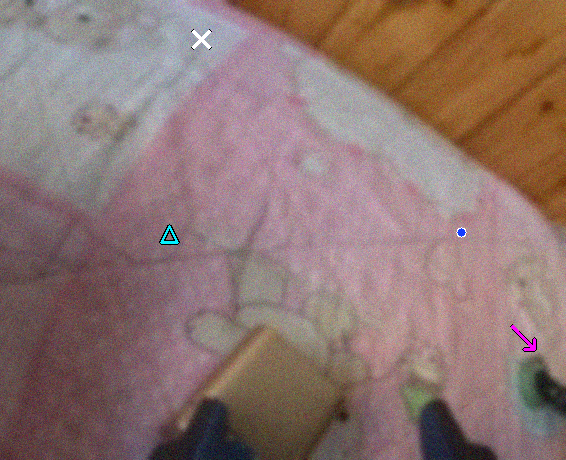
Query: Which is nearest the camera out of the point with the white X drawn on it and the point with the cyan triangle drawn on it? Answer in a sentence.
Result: It looks like the point with the cyan triangle drawn on it is nearer.
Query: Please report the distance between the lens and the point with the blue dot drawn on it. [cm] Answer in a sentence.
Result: The depth is 32.9 cm.
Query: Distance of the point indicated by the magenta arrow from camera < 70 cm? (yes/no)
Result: yes
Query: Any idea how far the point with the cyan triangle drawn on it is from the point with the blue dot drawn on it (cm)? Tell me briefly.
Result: Estimated: 24.8 cm.
